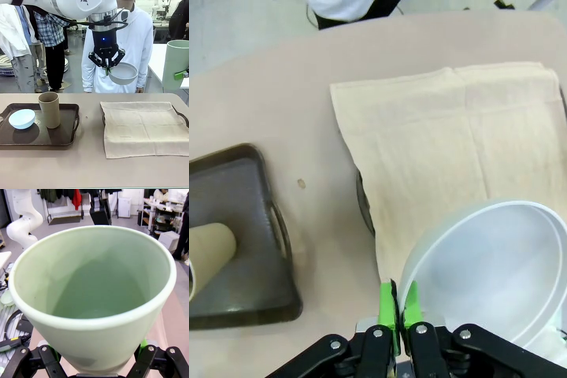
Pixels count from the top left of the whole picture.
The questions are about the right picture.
How far does the camera sit from the point at (339, 277), in centimeters? Answer in JSON.
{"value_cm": 44.5}
How far is the point at (369, 309) from the mat at pixel (455, 141), in centimeters? Answer in JSON.
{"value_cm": 31.8}
Estimate the true distance between the point at (401, 121) and the point at (254, 27). (in centimeters) Answer in JSON.
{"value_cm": 114.1}
Does the mat at pixel (455, 141) lie beyond 18cm of the camera? Answer in JSON.
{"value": true}
Depth of the point at (338, 302) from the viewer, in centimeters? Answer in JSON.
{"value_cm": 44.8}
So how far away from us is the point at (294, 31) in this picture, in centimeters? Answer in JSON.
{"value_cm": 115.1}
